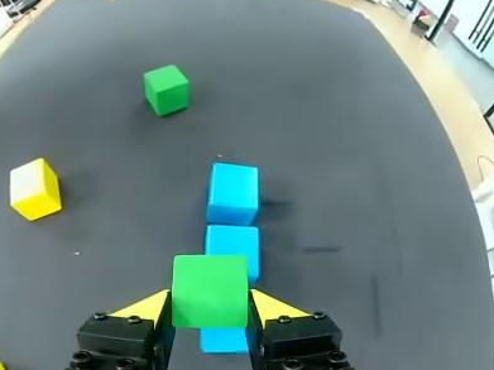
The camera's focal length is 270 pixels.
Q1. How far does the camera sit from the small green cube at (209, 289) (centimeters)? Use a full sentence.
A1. The estimated depth of the small green cube at (209, 289) from the camera is 9.7 cm.

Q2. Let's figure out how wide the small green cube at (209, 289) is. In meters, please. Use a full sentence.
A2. The true width of the small green cube at (209, 289) is 0.029 m.

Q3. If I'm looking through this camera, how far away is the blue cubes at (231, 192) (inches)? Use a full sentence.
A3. The distance from the camera to the blue cubes at (231, 192) is 6.4 in.

